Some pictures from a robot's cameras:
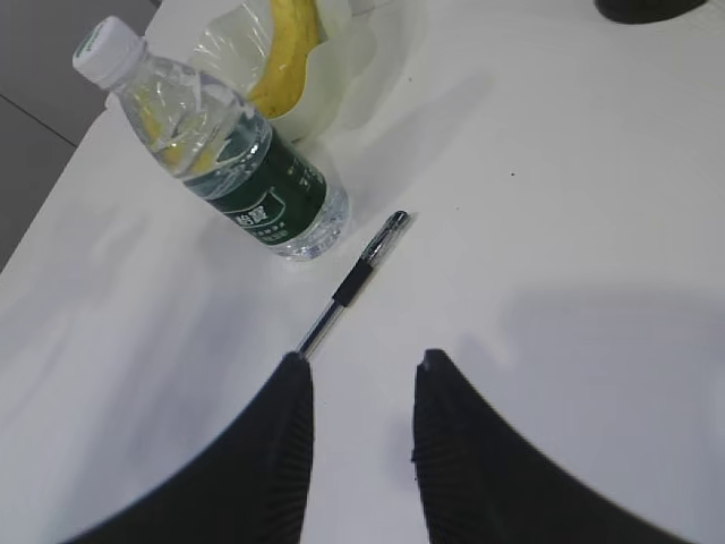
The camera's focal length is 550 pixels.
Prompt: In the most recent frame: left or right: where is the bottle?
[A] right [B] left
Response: B

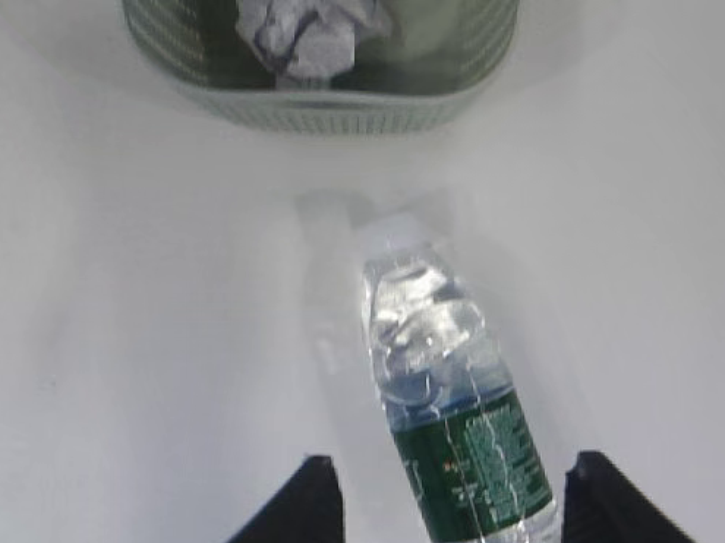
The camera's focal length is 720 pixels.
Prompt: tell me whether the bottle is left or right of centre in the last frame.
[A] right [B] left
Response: A

